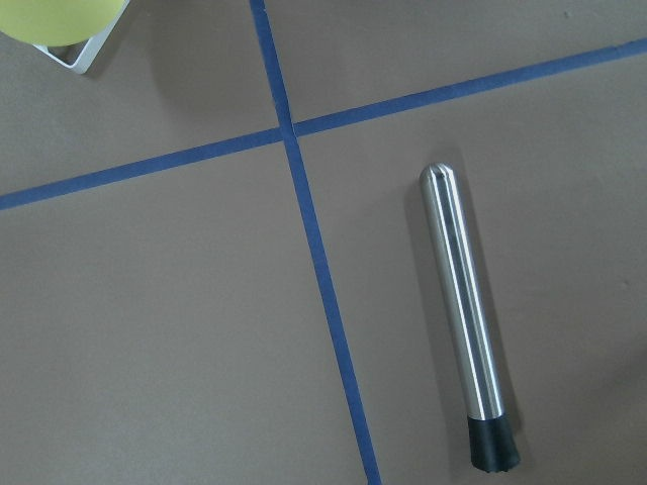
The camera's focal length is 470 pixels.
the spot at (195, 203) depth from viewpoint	33cm
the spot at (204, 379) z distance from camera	33cm
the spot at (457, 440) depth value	34cm
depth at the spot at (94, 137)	33cm
